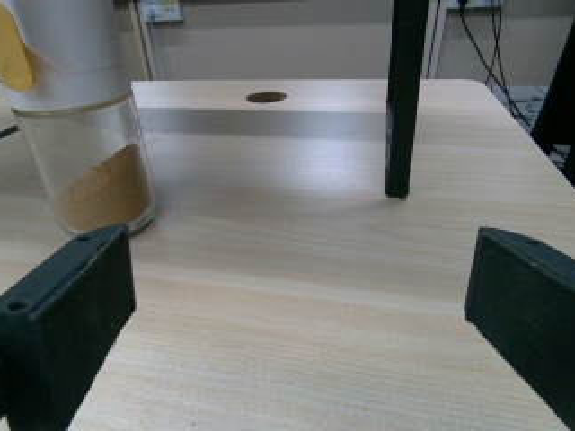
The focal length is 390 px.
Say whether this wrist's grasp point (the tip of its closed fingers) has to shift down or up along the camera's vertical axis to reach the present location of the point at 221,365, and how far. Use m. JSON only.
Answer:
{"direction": "down", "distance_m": 0.063}

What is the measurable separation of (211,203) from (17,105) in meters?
0.144

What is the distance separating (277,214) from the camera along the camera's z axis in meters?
0.292

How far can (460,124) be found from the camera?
44.2 centimetres

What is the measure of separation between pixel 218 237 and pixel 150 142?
0.710ft

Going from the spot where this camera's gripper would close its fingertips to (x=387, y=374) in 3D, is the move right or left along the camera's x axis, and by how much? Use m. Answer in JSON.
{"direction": "right", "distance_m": 0.043}

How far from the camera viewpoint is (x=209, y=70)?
153.3 centimetres

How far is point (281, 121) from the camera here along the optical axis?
1.544 ft

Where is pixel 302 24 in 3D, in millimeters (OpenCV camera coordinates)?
(51, -671, 1371)

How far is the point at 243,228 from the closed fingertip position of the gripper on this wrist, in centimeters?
16.8

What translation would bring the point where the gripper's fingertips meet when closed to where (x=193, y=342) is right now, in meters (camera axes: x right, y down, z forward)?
(-0.048, 0.057, 0.079)

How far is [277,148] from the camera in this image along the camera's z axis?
1.322ft

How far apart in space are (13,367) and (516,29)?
1558 mm

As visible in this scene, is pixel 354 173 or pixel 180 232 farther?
pixel 354 173

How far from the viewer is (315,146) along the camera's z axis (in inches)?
15.87

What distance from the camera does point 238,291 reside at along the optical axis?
0.223 meters

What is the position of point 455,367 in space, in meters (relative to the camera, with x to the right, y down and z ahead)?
(0.075, 0.068, 0.180)

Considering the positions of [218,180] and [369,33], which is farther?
[369,33]

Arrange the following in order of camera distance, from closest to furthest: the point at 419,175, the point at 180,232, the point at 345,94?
the point at 180,232, the point at 419,175, the point at 345,94

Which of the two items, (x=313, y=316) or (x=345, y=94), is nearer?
(x=313, y=316)

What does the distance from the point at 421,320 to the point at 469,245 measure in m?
0.081

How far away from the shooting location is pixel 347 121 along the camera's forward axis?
467mm

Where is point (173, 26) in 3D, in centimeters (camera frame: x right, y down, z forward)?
(-43.7, -72.4, 146.1)

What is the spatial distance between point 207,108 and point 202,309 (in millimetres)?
380

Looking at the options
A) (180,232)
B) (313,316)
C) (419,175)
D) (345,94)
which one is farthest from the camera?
(345,94)

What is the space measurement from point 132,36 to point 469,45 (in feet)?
4.079

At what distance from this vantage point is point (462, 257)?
247 mm
